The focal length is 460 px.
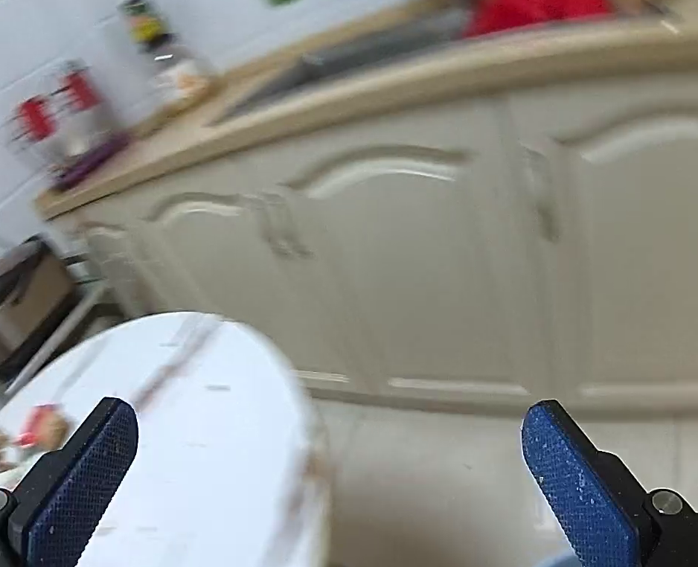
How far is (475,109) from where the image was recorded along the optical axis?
537 mm

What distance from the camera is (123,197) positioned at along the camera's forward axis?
0.952 m

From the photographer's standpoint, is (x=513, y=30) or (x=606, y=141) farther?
(x=513, y=30)

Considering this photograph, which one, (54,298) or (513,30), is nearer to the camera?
(513,30)

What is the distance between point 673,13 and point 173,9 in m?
1.309

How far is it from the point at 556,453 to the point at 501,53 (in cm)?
51.9

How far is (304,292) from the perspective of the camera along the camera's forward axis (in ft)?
3.079

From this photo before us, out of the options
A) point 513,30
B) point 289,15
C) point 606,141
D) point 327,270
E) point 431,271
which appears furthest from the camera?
point 289,15

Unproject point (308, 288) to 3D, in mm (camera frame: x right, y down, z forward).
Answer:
(-82, 10, 924)

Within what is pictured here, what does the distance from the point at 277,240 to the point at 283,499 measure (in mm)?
637

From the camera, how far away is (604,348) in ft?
2.392

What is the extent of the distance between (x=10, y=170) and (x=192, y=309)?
721mm

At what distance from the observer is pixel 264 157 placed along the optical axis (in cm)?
72.4

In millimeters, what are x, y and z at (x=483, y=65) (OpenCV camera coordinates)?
(164, -260, 489)

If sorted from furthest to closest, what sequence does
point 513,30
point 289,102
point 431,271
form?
point 431,271
point 289,102
point 513,30

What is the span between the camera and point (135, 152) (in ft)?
3.435

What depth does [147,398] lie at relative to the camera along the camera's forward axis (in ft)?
1.315

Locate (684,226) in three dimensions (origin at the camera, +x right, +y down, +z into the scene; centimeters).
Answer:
(47.0, -7.5, 51.3)

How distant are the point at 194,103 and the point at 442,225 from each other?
0.908 meters

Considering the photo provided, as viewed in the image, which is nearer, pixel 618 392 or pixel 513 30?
pixel 513 30

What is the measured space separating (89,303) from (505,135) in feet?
3.386

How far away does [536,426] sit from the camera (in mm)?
102

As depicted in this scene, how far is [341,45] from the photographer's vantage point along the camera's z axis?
40.51 inches
